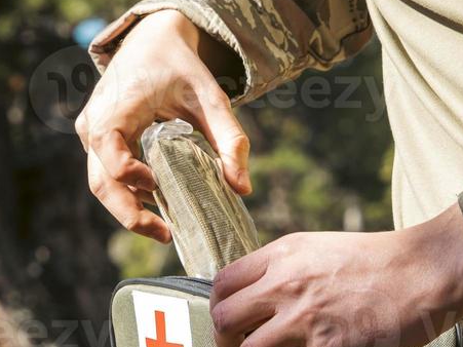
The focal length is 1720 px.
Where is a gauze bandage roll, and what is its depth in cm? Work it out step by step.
Position in the image: (197, 200)
Edges: (162, 124), (224, 264)
Size in the image = √((224 − 162)² + (264 − 124)²) = 153 px
Real size ≈ 7.4 cm
Distance = focal length × real size / size in the image = 1720 × 7.4 / 153 = 83.2 cm
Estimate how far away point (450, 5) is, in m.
0.791
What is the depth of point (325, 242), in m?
0.715
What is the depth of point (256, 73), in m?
0.930
